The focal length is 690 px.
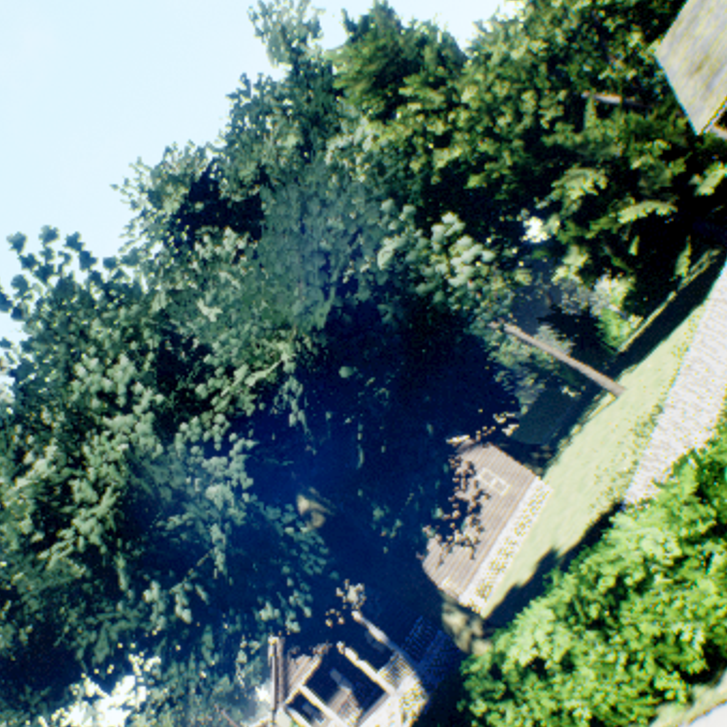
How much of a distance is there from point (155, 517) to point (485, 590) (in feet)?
94.8

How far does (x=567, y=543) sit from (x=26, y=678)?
757 inches

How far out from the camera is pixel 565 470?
41.0m

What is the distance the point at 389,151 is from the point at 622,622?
35.8 meters

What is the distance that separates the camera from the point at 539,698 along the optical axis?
11.5 metres

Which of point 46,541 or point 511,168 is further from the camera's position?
point 511,168

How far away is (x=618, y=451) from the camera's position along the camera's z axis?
29717 millimetres

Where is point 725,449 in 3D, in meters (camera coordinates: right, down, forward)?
(4.04, 1.00, 8.76)

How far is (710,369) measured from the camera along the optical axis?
21.4 metres

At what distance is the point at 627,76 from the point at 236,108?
3540 centimetres

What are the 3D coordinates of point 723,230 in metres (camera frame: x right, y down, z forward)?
(18.10, -6.86, 39.80)

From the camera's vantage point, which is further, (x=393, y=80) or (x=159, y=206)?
(x=159, y=206)

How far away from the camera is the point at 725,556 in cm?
912

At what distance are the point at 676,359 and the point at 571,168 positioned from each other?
12.9m

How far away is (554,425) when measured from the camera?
247 feet

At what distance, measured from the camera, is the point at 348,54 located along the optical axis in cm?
4155

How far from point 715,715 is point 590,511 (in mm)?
16873

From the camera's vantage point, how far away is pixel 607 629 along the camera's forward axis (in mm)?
10570

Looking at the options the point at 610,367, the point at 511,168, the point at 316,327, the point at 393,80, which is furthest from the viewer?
the point at 610,367

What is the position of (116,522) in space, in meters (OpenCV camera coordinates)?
(-3.64, 2.32, 9.52)

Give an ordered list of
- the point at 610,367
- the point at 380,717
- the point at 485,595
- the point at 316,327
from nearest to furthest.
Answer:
the point at 316,327
the point at 380,717
the point at 485,595
the point at 610,367

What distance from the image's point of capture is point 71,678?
484 inches

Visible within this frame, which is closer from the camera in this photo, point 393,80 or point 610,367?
point 393,80
